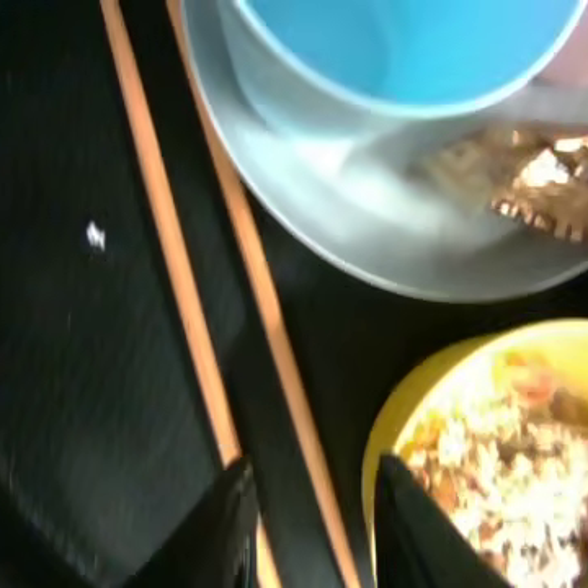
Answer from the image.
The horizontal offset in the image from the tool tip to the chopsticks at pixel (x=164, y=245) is 5.0 centimetres to the left.
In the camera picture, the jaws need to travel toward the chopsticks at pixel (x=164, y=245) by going up.
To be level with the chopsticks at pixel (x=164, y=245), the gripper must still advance 9.3 centimetres.
